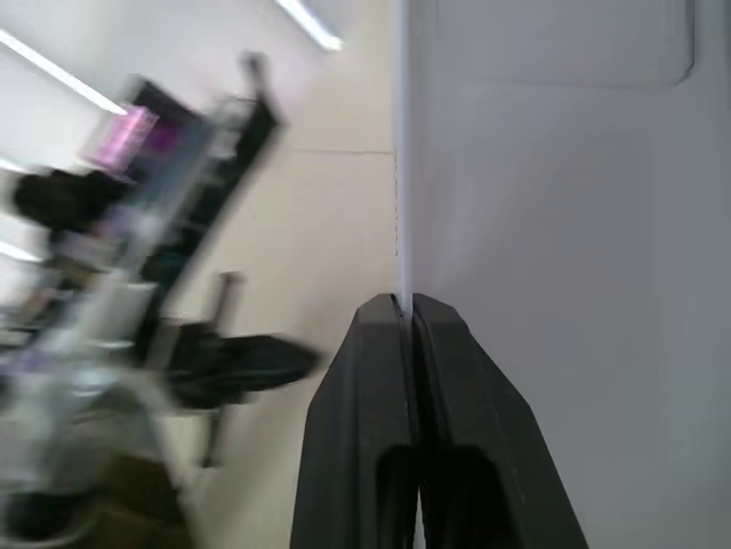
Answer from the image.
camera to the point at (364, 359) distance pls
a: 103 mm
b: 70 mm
b

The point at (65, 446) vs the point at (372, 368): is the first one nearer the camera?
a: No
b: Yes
a

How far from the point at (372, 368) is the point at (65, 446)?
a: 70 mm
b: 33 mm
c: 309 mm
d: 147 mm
c

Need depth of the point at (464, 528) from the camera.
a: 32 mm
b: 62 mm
b

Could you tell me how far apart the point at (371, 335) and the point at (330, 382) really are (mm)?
11 mm.

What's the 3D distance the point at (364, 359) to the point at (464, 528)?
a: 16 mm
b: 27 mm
b

